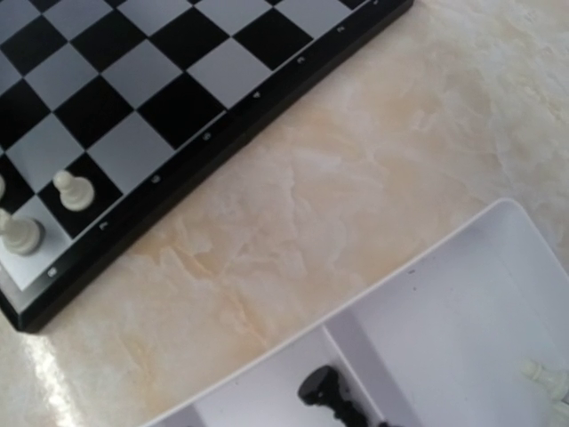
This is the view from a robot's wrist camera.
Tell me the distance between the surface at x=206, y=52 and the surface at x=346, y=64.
approx 7.9cm
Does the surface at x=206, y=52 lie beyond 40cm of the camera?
no
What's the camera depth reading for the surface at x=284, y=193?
Approximately 22.3cm.
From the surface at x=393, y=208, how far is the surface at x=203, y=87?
Best guess: 11.3cm.
